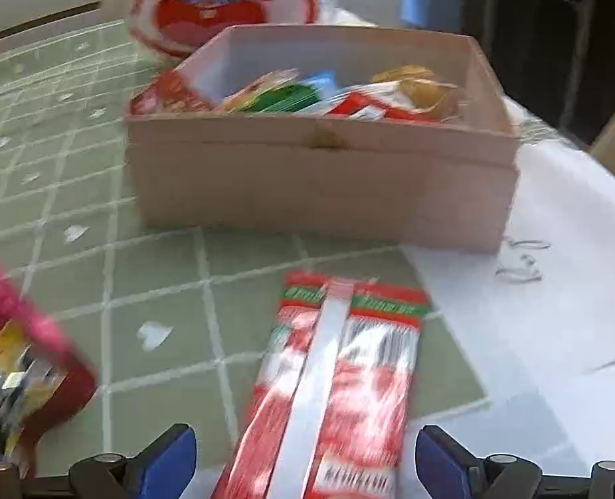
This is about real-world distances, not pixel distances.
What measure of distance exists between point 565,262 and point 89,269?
0.259 metres

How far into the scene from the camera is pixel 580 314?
0.215m

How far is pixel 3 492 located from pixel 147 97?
23.8cm

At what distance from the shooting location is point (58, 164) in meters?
0.357

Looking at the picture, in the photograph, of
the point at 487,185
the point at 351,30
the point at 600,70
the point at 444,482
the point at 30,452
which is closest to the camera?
the point at 444,482

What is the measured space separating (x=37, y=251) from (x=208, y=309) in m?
0.128

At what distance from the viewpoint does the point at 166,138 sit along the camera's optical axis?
9.56 inches

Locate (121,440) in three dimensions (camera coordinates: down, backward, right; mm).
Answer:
(72, -171, -72)

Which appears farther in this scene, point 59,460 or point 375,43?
point 375,43

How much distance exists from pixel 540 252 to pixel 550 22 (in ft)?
7.281

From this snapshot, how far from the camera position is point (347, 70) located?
0.392 meters

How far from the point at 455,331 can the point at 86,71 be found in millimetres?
558

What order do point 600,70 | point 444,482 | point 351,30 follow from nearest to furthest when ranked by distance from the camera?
point 444,482 < point 351,30 < point 600,70

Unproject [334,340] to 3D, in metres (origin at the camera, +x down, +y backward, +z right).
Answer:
(0.036, -0.195, 0.011)

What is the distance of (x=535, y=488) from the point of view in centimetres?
7.3

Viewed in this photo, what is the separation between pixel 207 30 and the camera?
469 millimetres

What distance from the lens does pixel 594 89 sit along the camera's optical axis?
79.56 inches

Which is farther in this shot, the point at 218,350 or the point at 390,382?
the point at 218,350

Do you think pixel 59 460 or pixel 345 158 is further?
pixel 345 158

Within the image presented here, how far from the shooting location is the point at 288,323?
204 millimetres

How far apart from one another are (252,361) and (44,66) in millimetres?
629

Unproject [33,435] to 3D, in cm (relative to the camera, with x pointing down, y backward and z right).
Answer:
(6.7, -15.7, -10.5)

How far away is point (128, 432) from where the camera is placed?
6.86 inches
